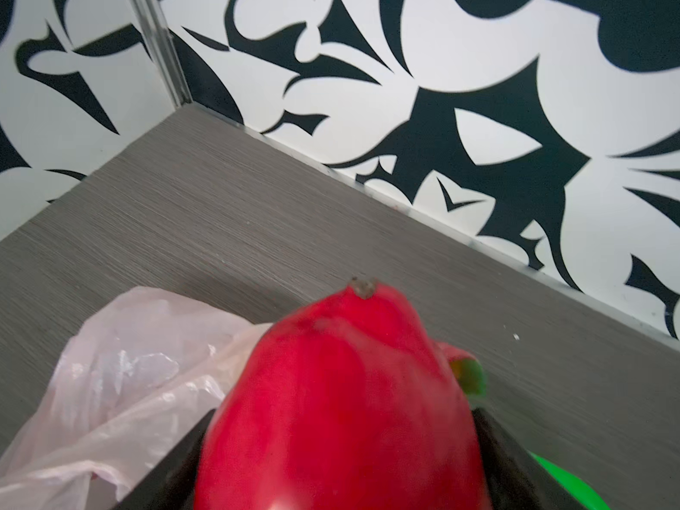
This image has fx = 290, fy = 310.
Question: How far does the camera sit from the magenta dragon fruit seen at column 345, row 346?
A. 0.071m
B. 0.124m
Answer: A

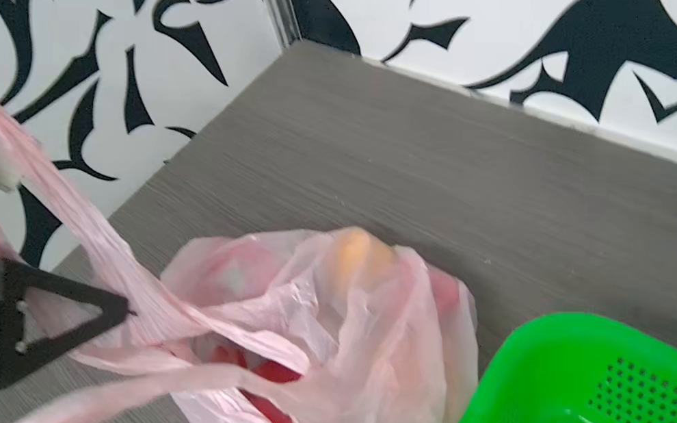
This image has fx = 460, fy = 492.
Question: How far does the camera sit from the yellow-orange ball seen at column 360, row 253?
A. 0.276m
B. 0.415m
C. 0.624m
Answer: B

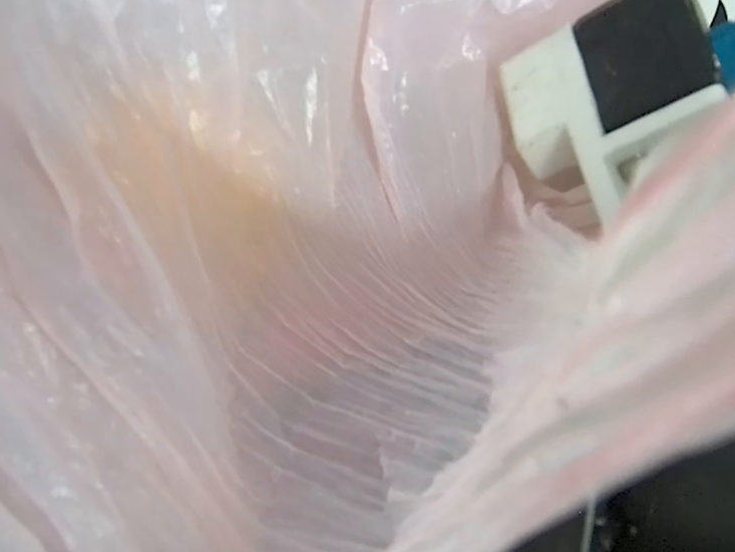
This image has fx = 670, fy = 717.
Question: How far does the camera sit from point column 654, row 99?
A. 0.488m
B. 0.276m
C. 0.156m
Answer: C

